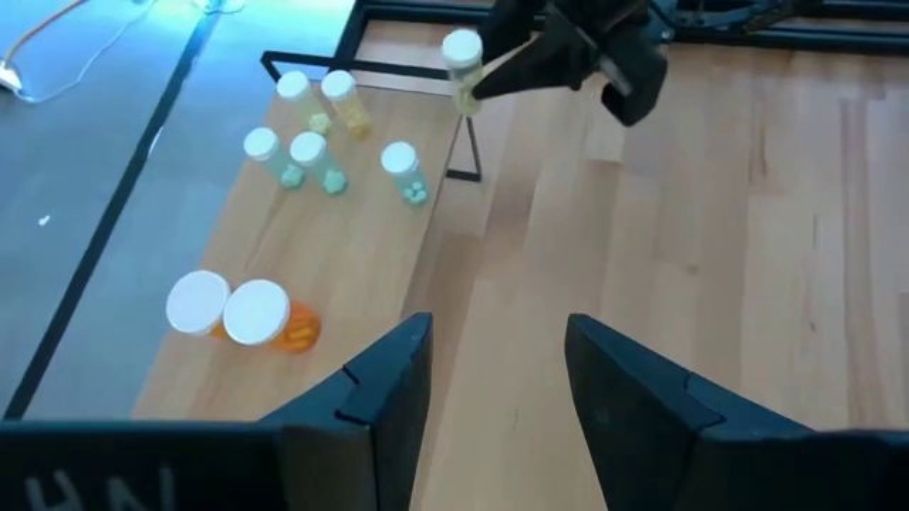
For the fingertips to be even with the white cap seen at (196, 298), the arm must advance 198 mm.
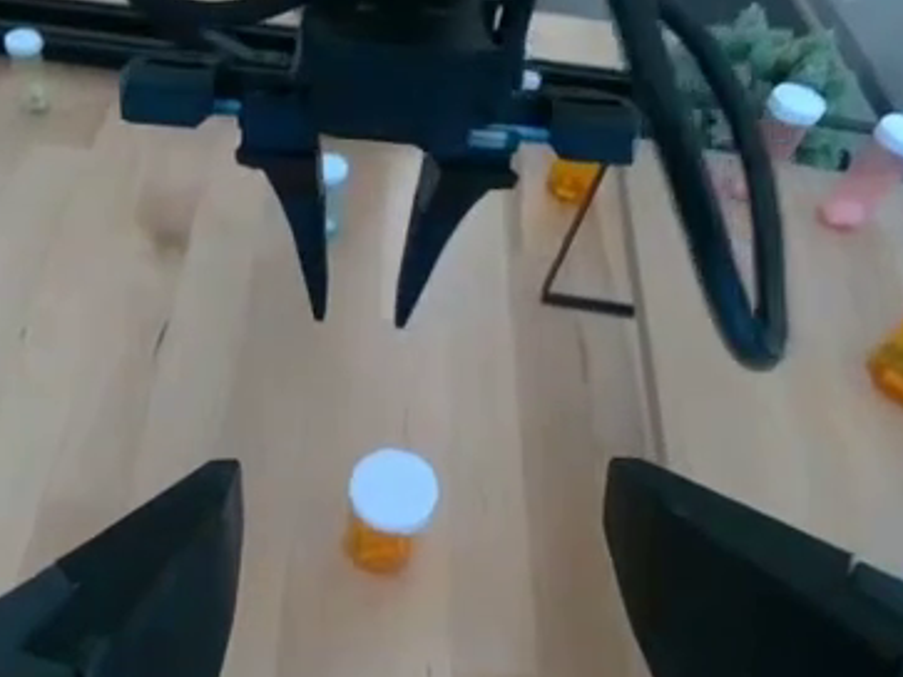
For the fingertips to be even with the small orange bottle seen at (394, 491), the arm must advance 265 mm.
